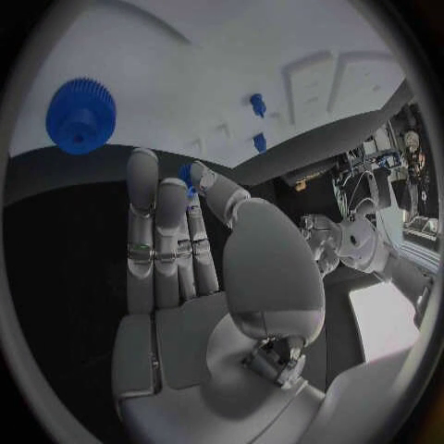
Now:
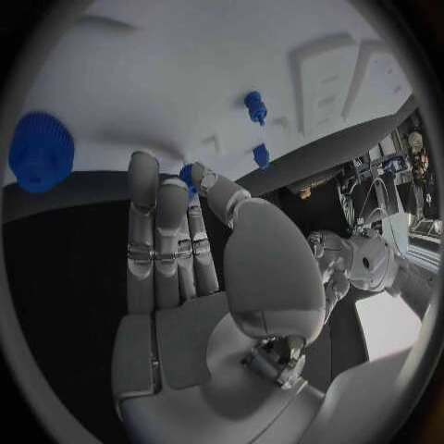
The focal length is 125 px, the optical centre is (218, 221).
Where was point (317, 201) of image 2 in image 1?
[312, 193]
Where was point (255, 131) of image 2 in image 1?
[256, 122]
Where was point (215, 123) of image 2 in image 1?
[227, 115]
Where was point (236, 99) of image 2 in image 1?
[242, 98]
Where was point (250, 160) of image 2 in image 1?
[251, 146]
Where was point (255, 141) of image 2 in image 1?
[256, 131]
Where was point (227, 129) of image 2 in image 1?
[235, 120]
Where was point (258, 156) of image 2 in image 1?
[257, 143]
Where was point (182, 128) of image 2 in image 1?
[203, 116]
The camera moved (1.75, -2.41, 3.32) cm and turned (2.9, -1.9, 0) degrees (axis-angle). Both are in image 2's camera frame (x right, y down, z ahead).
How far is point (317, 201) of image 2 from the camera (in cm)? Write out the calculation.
Same point in image 1: (312, 193)
Lens distortion: too large to triangulate
Depth by eye ≈ 221.7 cm
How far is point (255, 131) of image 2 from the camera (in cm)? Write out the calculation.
Same point in image 1: (256, 122)
Lens distortion: too large to triangulate
Depth by eye ≈ 12.1 cm
